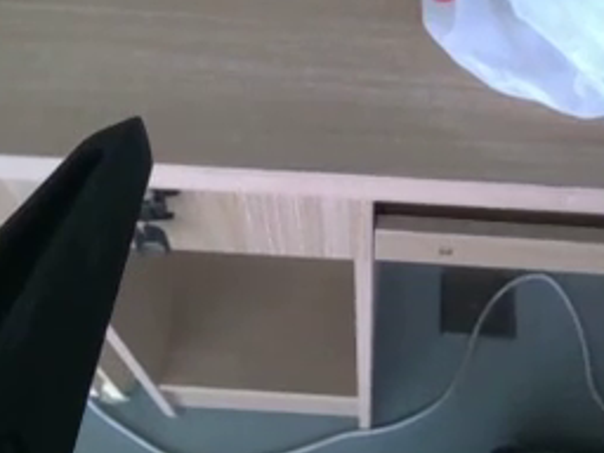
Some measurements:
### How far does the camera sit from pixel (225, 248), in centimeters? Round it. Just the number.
61

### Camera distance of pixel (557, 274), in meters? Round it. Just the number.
1.18

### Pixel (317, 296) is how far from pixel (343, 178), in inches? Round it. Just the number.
24

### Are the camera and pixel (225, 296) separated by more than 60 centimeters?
Yes.

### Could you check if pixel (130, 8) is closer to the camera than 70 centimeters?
Yes.

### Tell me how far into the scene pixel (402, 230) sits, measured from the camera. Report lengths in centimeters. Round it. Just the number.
56

